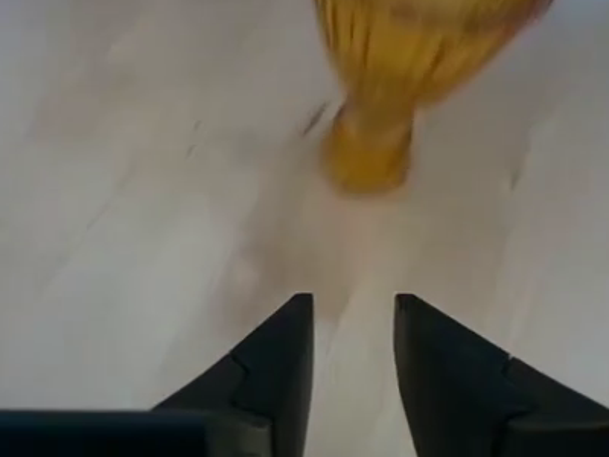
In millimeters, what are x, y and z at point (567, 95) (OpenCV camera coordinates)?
(129, -65, 240)

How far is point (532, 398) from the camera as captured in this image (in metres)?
0.06

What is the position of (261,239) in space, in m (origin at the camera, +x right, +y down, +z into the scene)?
(-0.016, 0.004, 0.179)

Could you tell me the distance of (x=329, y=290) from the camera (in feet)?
0.57

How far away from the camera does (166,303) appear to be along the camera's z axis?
0.534 feet

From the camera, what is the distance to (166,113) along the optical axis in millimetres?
204

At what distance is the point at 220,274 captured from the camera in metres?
0.17

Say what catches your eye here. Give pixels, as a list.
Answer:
- holder (408, 41)

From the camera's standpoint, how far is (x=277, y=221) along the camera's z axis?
0.18 meters

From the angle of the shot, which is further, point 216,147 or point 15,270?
point 216,147

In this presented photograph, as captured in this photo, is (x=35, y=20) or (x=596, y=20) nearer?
(x=35, y=20)

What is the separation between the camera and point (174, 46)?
0.733 feet

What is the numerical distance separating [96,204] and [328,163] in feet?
0.29

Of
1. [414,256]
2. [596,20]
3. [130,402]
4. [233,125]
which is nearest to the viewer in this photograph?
[130,402]

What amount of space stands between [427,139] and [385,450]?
128 mm

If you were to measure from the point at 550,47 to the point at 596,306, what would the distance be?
0.479 ft

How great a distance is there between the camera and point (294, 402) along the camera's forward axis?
0.239ft

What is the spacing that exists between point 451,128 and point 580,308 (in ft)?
0.30
